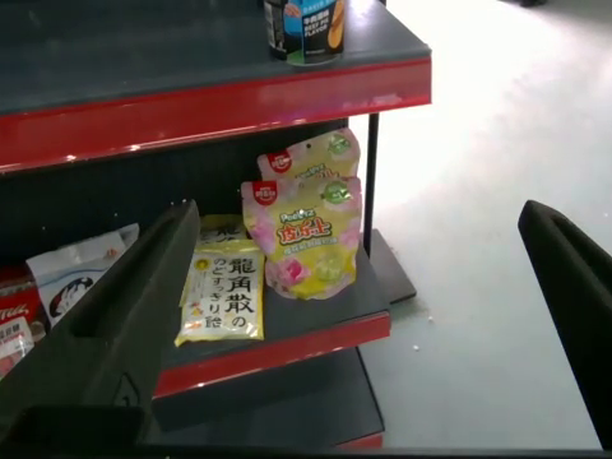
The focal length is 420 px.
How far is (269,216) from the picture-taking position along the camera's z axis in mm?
610

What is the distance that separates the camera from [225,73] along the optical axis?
0.340m

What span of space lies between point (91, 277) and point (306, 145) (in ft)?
1.304

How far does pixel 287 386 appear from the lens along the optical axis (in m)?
1.014

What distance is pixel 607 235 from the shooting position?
1544mm

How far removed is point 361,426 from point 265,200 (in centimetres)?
63.2

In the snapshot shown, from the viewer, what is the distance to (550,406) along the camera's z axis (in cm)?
112.6

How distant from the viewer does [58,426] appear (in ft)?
0.198

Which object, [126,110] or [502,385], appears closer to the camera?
[126,110]

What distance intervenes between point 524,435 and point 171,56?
1.213 m

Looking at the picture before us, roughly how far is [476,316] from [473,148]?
0.892m

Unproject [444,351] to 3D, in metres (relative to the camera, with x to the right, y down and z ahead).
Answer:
(0.415, 0.366, 1.237)

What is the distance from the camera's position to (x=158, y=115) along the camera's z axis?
33.3 cm

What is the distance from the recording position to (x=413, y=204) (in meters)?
1.656

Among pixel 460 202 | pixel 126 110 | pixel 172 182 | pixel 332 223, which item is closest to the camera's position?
pixel 126 110

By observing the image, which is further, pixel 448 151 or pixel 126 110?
pixel 448 151

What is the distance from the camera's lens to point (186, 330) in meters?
0.636

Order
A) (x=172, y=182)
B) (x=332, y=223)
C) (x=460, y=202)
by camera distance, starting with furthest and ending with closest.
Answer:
(x=460, y=202) → (x=172, y=182) → (x=332, y=223)

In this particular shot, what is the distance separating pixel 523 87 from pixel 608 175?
71.4 centimetres

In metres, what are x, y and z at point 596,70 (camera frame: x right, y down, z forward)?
(1.668, -0.914, 2.319)

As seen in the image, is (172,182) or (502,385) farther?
(502,385)

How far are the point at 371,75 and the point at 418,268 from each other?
1.171 m

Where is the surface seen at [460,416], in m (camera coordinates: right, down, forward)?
(0.420, 0.507, 1.114)
